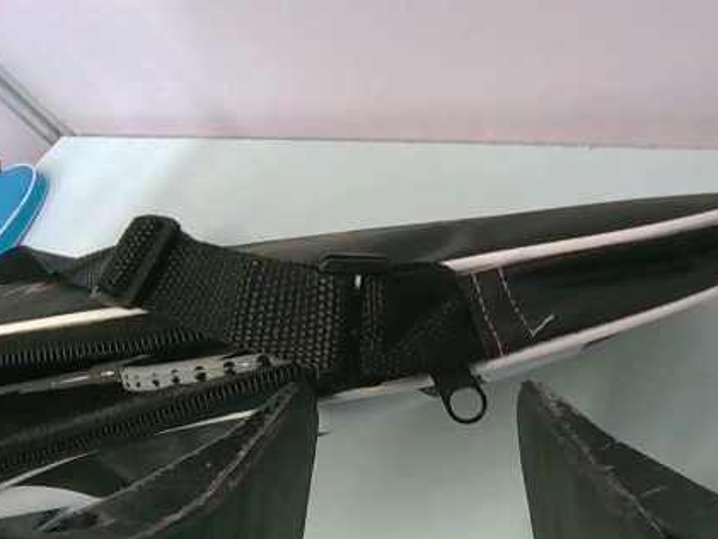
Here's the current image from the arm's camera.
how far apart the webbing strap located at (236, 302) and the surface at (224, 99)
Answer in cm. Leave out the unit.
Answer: 55.0
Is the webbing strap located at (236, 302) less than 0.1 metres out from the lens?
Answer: Nope.
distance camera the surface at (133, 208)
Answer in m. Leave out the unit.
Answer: 0.713
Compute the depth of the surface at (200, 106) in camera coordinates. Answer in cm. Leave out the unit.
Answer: 69.2
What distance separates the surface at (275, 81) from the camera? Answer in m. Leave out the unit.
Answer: 0.571
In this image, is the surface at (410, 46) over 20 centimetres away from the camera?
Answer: Yep.
